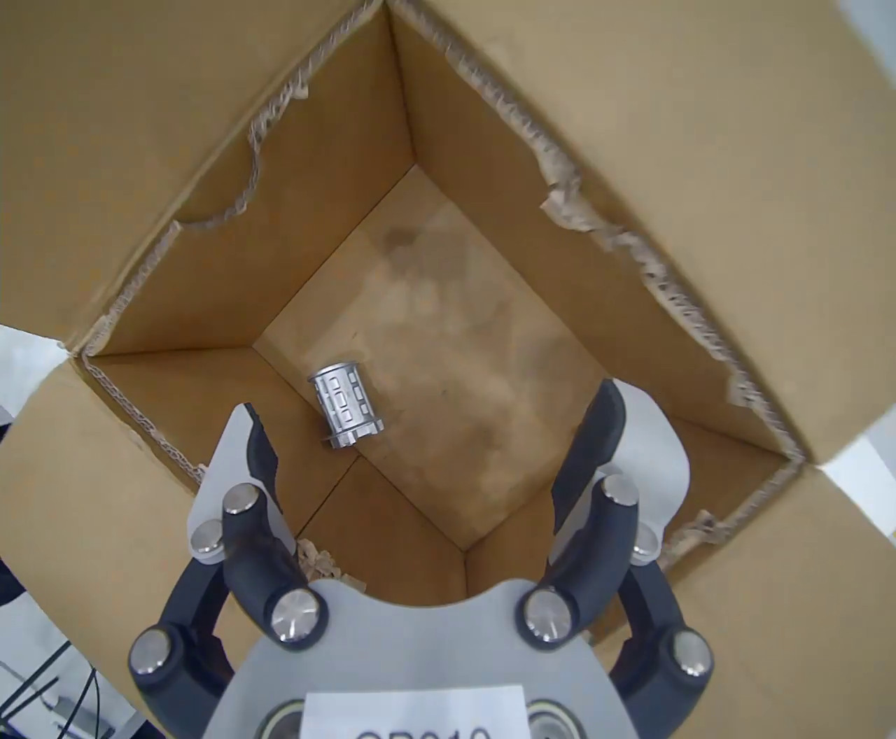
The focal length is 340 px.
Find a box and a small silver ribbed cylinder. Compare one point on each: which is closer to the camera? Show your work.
Box: at (491, 103), depth ≈ 14.4 cm
Small silver ribbed cylinder: at (346, 406), depth ≈ 28.5 cm
Comparison: 14.4 < 28.5
Closer to the camera: box
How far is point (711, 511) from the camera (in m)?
0.165
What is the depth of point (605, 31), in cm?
12.5
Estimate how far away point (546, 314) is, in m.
0.299
